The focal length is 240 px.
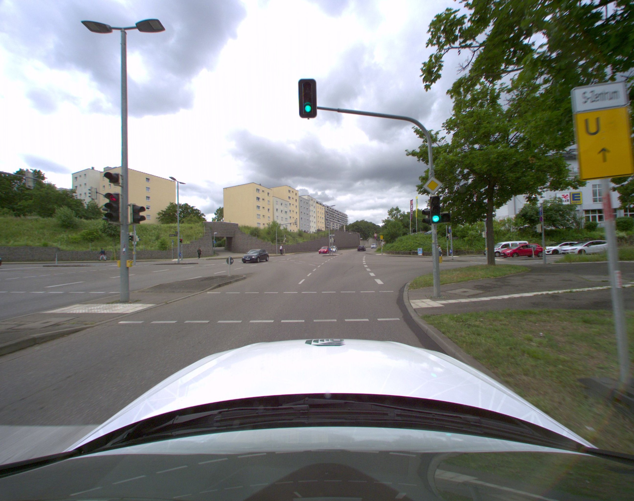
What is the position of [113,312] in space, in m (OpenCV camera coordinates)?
(-5.16, 1.54, 5.88)

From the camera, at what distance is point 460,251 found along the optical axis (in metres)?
33.7

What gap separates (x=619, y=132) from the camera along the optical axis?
211 cm

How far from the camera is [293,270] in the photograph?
17.3 m

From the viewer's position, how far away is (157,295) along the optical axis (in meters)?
8.11

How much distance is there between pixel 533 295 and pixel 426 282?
11.4 feet

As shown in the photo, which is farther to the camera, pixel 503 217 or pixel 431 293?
pixel 503 217

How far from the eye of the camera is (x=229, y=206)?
246ft

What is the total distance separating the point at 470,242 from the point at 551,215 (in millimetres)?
10632

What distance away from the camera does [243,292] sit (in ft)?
28.6

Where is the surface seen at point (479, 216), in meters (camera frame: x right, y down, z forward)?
(9.71, -1.96, 14.62)

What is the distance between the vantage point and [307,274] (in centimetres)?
1452

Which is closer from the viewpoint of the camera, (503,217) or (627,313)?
(627,313)

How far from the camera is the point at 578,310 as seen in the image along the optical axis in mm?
4804

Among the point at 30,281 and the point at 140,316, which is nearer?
the point at 140,316

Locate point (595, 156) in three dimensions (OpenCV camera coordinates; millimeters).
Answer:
(2513, -839, 2173)

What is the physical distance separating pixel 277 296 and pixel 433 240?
117ft

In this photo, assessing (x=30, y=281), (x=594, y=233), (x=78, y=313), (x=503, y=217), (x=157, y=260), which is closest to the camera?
(x=78, y=313)

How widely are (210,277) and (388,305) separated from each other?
31.6 feet

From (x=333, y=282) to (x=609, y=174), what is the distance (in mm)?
9533

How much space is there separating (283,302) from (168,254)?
36.4 m

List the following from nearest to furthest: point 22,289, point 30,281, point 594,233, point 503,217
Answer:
1. point 22,289
2. point 30,281
3. point 594,233
4. point 503,217

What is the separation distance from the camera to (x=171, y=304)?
691 centimetres
